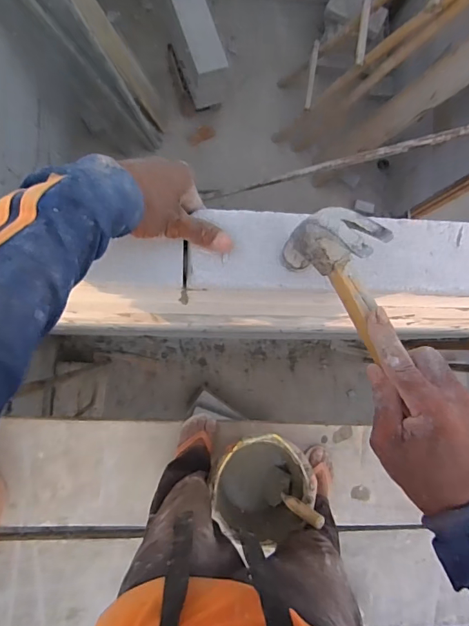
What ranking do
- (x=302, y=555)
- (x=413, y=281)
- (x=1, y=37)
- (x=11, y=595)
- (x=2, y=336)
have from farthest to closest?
1. (x=1, y=37)
2. (x=11, y=595)
3. (x=302, y=555)
4. (x=413, y=281)
5. (x=2, y=336)

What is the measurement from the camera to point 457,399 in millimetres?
305

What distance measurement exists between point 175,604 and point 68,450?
928 millimetres

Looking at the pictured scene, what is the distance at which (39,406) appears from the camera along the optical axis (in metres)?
1.881

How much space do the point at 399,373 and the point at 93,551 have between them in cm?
130.7

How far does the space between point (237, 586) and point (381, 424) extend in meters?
0.344

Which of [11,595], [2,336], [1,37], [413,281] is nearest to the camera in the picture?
[2,336]

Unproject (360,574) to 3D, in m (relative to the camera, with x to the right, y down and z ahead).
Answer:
(0.398, 0.826, 1.350)

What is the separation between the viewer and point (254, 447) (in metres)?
1.331

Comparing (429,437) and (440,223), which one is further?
(440,223)

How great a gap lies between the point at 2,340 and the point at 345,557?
142.5 cm

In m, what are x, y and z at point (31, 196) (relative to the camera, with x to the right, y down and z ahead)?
(-0.131, -0.076, 0.280)

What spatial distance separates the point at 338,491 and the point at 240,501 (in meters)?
0.324

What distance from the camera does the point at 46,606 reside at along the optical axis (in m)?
1.273

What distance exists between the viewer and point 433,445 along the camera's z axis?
11.67 inches

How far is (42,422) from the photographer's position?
1.289 metres

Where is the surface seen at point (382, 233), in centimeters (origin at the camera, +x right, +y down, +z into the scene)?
(10.1, -5.4, 29.2)

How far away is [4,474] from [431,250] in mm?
1306

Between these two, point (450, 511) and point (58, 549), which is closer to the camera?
point (450, 511)

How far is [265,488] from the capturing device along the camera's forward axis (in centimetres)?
131.4

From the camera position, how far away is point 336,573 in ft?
2.615

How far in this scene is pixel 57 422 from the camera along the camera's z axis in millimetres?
1299

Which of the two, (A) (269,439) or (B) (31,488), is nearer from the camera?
(A) (269,439)
